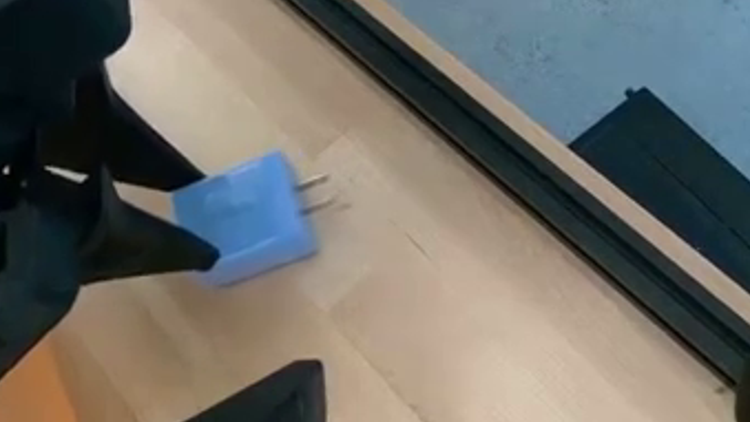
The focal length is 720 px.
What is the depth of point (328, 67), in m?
0.382
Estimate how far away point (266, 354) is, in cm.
32.8
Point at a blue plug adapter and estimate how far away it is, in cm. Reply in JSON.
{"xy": [242, 208], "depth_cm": 32.6}
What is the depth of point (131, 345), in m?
0.339
